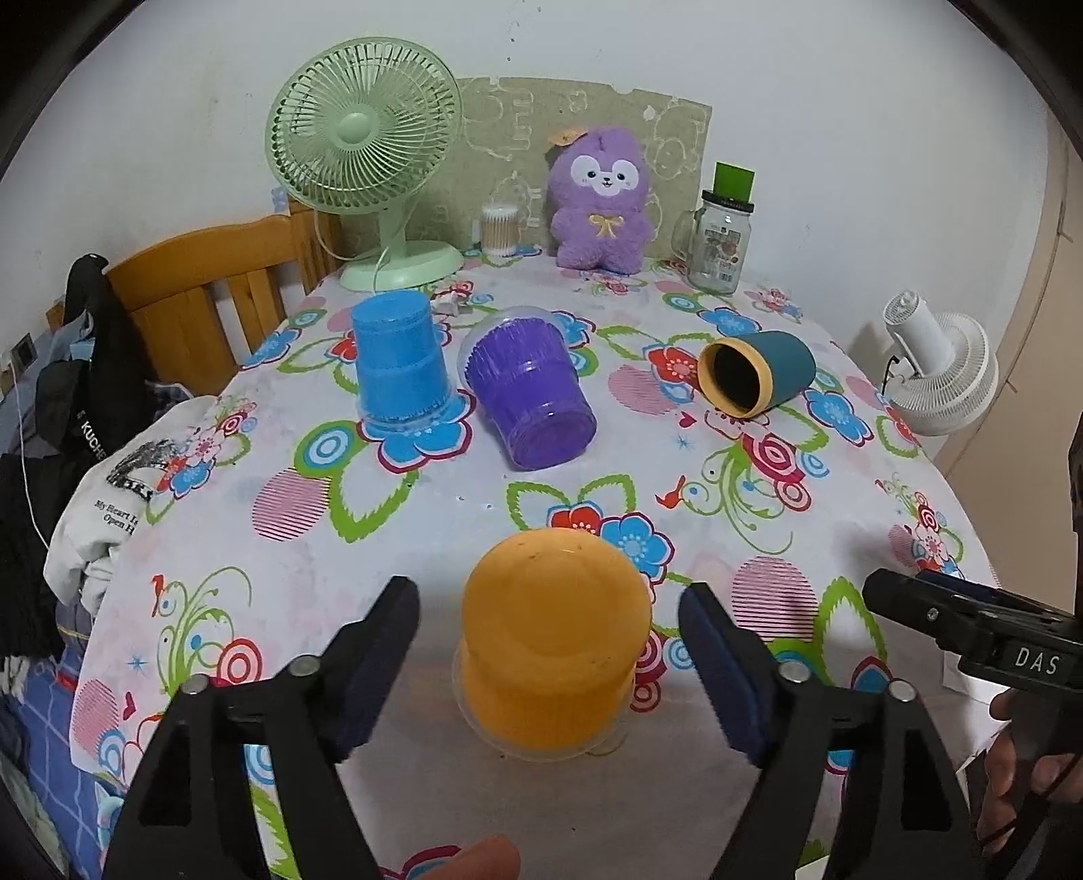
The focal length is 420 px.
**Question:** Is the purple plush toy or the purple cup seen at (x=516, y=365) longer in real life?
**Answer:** purple plush toy

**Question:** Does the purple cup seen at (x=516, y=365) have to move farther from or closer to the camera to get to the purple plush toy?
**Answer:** farther

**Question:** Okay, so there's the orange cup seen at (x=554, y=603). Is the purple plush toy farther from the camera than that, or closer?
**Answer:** farther

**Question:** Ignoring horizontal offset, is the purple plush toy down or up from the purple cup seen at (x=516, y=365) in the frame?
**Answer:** up

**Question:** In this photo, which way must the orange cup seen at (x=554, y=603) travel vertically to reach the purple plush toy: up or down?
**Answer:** up

